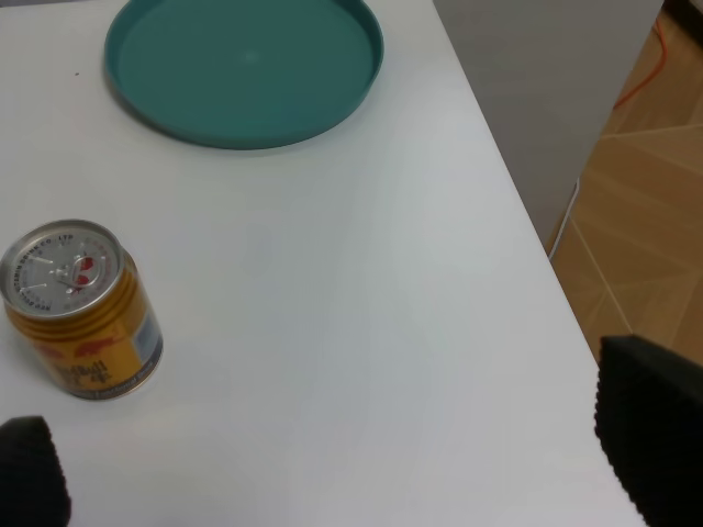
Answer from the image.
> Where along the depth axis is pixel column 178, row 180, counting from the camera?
46.9 centimeters.
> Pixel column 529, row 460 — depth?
36.2 centimeters.
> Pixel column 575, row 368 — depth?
39.9 centimeters.
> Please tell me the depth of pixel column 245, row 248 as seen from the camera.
43.6 centimeters.
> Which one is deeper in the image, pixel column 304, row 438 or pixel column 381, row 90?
Pixel column 381, row 90.
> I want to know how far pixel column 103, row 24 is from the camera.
57.2 centimeters.
